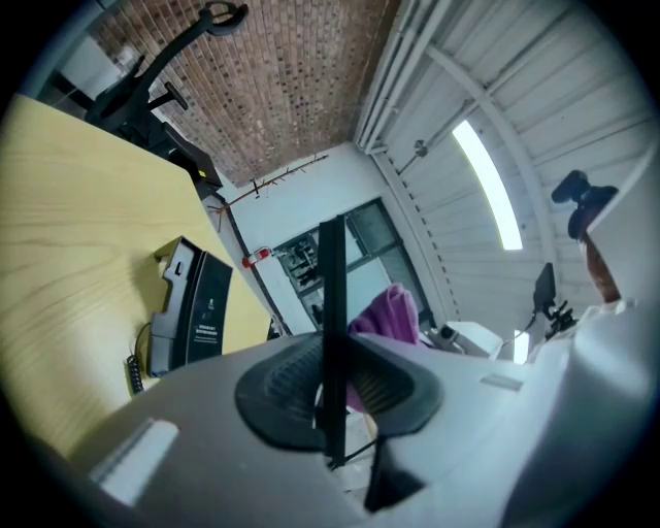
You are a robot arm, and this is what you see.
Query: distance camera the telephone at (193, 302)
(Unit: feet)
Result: approximately 0.5 feet
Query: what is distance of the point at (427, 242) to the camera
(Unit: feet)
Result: approximately 7.5 feet
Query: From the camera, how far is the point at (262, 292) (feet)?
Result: approximately 7.6 feet
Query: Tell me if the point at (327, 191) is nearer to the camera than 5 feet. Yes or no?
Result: no
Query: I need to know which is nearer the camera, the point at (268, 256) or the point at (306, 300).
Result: the point at (268, 256)
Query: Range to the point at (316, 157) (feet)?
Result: approximately 7.4 feet
